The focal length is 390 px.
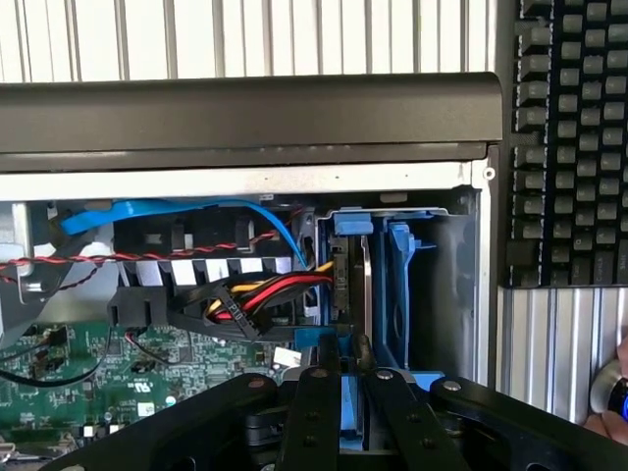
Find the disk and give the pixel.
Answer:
(352, 392)

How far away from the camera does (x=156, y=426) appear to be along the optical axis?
0.080 m

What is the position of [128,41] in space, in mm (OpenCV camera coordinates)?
(-154, -164, 316)

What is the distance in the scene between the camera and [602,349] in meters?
0.346

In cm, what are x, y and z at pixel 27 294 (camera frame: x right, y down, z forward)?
(-12.6, 2.4, 16.9)

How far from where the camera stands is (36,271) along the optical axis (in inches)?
6.62

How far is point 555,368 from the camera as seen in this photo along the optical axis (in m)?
0.348

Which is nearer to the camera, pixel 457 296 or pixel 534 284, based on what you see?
pixel 457 296

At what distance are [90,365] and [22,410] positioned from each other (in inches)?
2.79

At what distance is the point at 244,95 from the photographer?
152mm

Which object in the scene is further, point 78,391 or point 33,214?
point 78,391

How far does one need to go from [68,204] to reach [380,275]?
159 mm

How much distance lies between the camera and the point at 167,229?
0.734 ft

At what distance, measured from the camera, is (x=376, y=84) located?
0.504ft

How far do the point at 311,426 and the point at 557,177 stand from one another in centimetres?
29.8

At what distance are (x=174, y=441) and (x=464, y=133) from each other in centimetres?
14.3

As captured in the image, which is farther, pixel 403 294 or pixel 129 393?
pixel 129 393

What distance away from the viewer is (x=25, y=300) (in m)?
0.167
